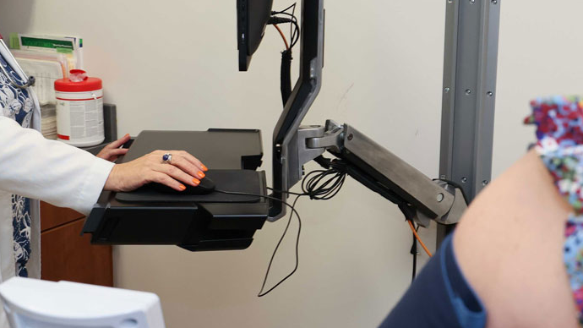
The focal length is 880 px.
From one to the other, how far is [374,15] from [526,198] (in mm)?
1513

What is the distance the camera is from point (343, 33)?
6.92 feet

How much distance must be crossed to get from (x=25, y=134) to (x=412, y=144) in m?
0.88

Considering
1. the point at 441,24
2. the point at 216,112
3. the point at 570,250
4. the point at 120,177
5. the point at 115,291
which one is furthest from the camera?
the point at 216,112

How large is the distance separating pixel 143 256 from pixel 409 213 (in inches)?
43.8

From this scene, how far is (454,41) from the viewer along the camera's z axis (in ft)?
5.54

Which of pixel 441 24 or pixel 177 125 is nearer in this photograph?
pixel 441 24

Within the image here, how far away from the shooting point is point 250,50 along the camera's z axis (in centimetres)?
146

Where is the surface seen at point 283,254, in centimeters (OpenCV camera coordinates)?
(-2, 24, 235)

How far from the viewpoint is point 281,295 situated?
238cm

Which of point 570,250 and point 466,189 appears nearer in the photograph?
point 570,250

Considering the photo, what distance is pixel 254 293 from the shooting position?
2.44 meters

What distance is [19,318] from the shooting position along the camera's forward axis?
0.83m

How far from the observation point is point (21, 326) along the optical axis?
2.74ft

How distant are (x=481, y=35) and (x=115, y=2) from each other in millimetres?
1176

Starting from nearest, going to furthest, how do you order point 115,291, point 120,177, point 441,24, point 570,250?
point 570,250, point 115,291, point 120,177, point 441,24

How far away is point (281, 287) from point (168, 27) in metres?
0.76

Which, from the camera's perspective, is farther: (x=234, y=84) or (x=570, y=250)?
(x=234, y=84)

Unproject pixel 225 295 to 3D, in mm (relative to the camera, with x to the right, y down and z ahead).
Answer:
(-184, 369, 2494)

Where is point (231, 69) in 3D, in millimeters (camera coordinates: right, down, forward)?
(-155, -245, 2308)

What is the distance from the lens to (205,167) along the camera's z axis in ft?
5.06

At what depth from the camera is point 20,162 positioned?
1.62 meters

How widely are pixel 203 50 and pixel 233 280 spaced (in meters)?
0.64
